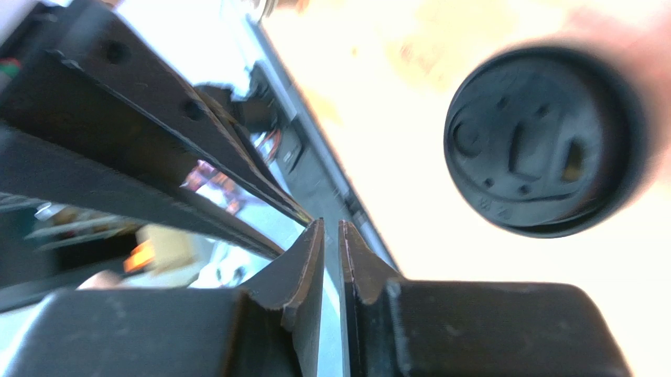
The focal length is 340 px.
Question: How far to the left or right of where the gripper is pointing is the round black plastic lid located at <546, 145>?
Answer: right: 9.0 centimetres

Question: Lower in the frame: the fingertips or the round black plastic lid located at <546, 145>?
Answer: the fingertips

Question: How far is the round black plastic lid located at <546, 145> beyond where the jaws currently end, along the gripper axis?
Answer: 2.1 centimetres

